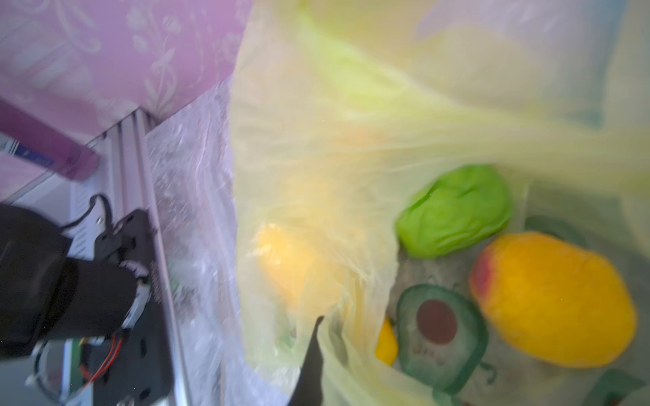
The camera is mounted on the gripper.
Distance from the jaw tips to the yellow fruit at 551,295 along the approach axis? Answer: 0.6 in
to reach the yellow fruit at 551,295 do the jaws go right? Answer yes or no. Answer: Yes
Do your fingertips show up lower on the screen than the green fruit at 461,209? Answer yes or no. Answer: Yes
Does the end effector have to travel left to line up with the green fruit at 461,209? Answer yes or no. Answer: No
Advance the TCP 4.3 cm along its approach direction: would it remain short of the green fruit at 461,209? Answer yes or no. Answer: Yes
